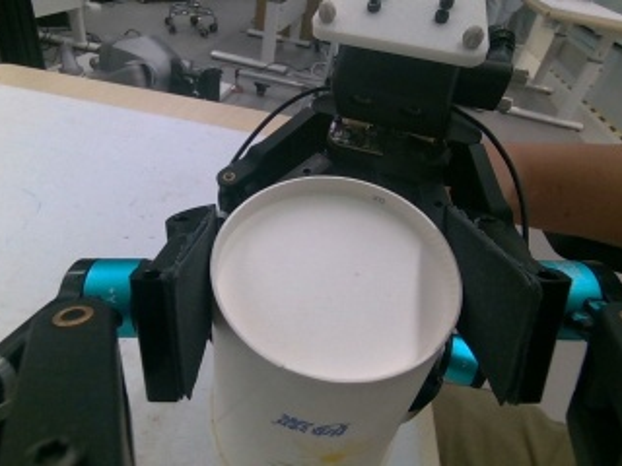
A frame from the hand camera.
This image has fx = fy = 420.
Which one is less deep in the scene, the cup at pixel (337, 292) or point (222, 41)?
cup at pixel (337, 292)

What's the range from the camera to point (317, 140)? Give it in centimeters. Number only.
17.9

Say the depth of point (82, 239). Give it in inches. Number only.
12.4

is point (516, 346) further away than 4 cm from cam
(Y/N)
Y

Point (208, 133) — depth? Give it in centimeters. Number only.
48.8

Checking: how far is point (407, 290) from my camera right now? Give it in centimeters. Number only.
8.2

